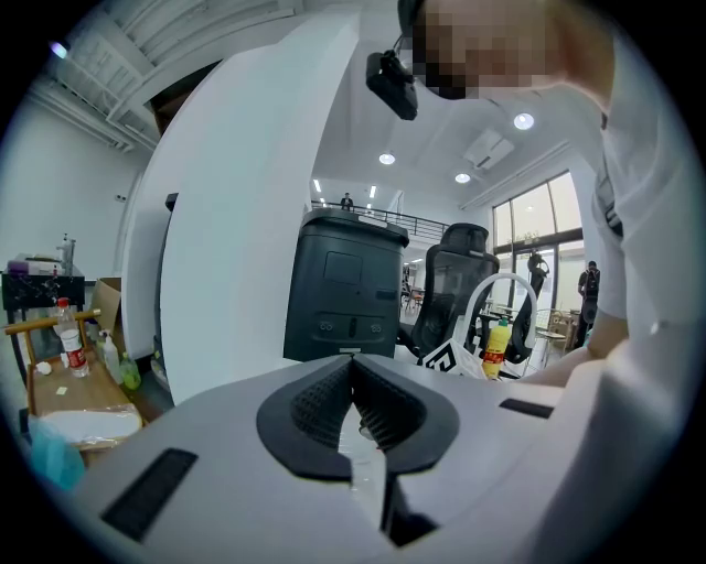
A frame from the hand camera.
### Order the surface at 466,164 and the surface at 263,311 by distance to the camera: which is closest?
The surface at 263,311

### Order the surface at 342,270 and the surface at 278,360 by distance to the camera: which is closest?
The surface at 278,360

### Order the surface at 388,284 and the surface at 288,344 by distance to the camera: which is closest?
The surface at 288,344

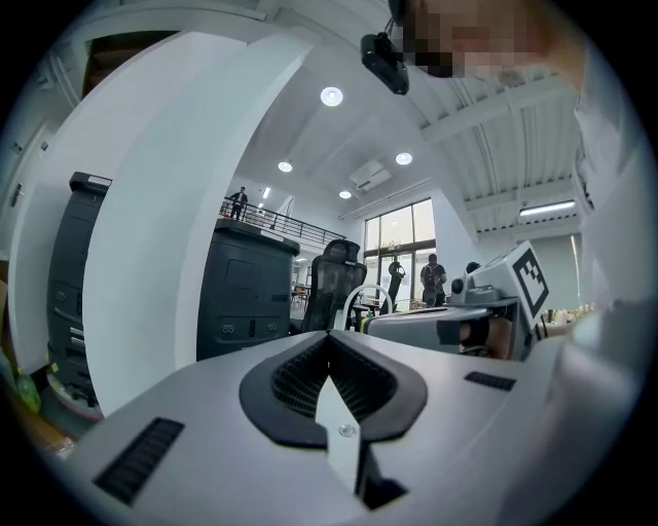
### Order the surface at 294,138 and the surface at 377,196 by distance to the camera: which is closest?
The surface at 294,138

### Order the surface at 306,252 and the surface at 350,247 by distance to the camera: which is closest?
The surface at 350,247

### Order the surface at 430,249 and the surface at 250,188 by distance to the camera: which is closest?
The surface at 430,249

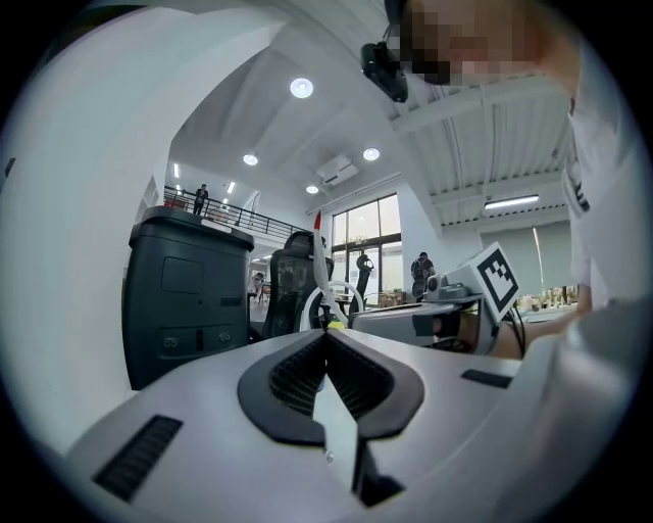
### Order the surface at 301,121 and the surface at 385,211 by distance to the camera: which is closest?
The surface at 301,121

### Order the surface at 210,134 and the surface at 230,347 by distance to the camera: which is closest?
The surface at 230,347

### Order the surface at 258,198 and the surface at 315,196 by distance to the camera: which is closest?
The surface at 258,198

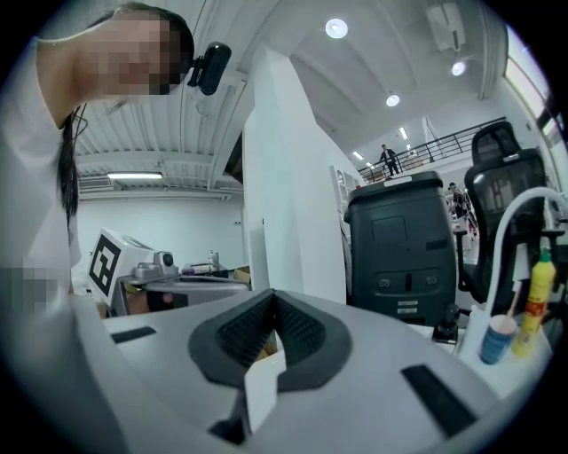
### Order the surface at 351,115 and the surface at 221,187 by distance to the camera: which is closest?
The surface at 221,187

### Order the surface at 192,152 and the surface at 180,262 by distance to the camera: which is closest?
The surface at 192,152

